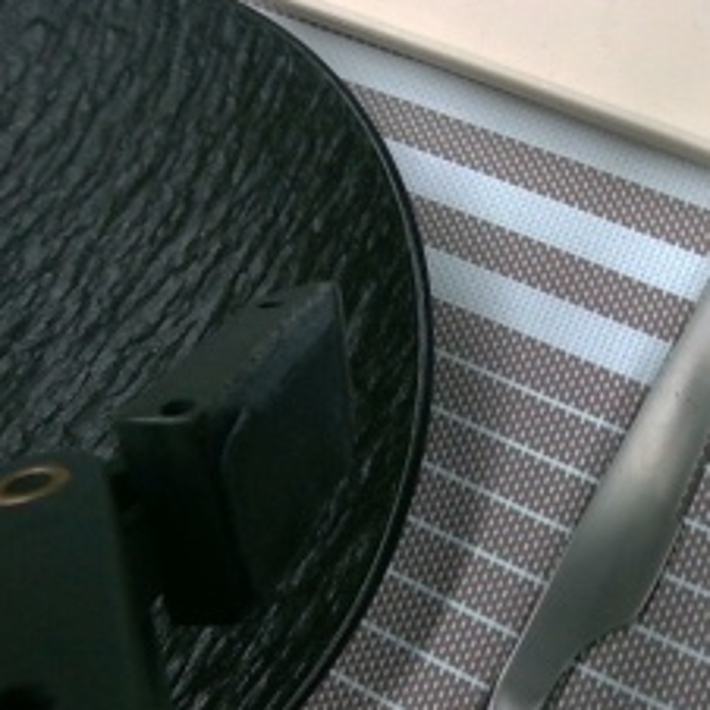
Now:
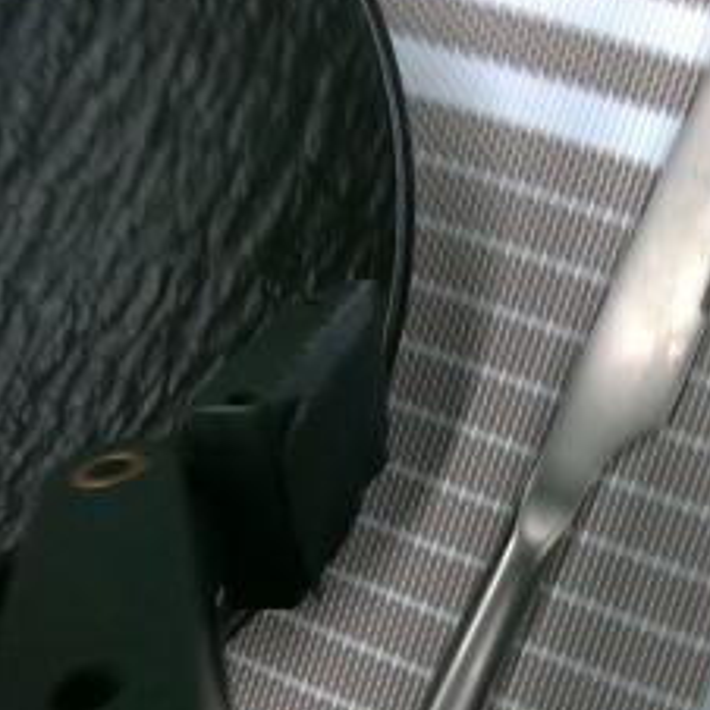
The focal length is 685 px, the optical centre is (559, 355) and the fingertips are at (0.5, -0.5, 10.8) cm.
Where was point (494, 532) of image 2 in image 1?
[470, 707]
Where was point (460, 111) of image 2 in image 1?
[479, 316]
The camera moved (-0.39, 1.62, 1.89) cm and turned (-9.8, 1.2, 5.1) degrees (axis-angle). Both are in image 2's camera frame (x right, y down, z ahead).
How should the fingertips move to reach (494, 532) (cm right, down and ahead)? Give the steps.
Same point in image 1: (470, 707)
Lens distortion: small
Without the rotation = (470, 707) rotated by (9.8, -1.2, -5.1) degrees = (487, 577)
Disparity in y = 577 - 532 = 45 px
Pixels from centre = 577 - 355 = 222 px
Depth = (focal length × move down - pixels from centre × move ahead) / disparity = (685 × 1.62 - 222 × 1.89) / 45 = (1109.7 - 419.58) / 45 = 690.12 / 45 = 15.3 cm
Right of the camera = (x - centre x) × depth / focal length = (494 - 559) × 15.3 / 685 = -1.5 cm
Down from the camera = (y - centre y) × depth / focal length = (532 - 355) × 15.3 / 685 = 4.0 cm
From the fingertips = (right, down, depth) - fingertips = (-1.5, 4.0, 15.3) - (0.5, -0.5, 10.8) = (-2.0, 4.5, 4.5) cm
Would closing now pinch that exact spot? no
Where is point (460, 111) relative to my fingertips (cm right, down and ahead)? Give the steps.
Same point in image 1: (479, 316)
Lens distortion: small
Without the rotation = (479, 316) rotated by (9.8, -1.2, -5.1) degrees = (454, 204)
Disparity in y = 204 - 111 = 93 px
Pixels from centre = 204 - 355 = -151 px
Depth = (focal length × move down - pixels from centre × move ahead) / disparity = (685 × 1.62 - (-151) × 1.89) / 93 = (1109.7 - (-285.39)) / 93 = 1395.09 / 93 = 15.0 cm
Right of the camera = (x - centre x) × depth / focal length = (460 - 559) × 15.0 / 685 = -2.2 cm
Down from the camera = (y - centre y) × depth / focal length = (111 - 355) × 15.0 / 685 = -5.3 cm
From the fingertips = (right, down, depth) - fingertips = (-2.2, -5.3, 15.0) - (0.5, -0.5, 10.8) = (-2.7, -4.8, 4.2) cm
Would closing now pinch that exact spot? no
